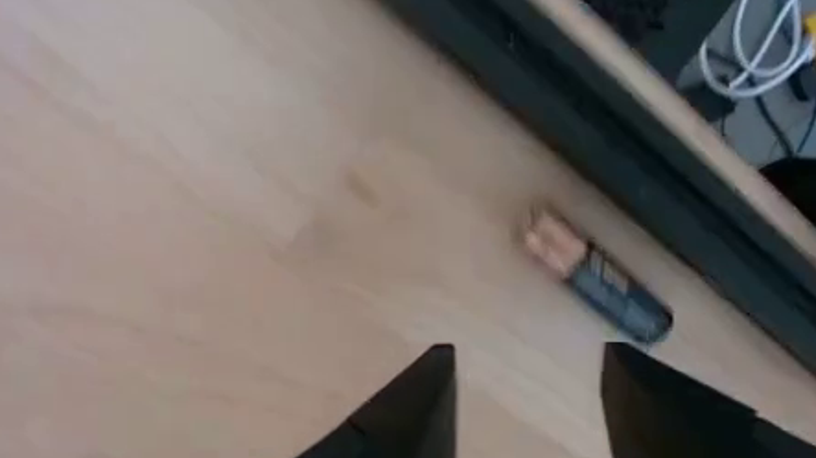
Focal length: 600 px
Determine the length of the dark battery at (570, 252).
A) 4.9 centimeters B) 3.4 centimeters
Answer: A) 4.9 centimeters
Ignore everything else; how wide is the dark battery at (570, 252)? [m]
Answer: 0.013 meters
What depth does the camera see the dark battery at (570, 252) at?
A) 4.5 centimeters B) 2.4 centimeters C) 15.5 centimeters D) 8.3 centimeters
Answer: C) 15.5 centimeters
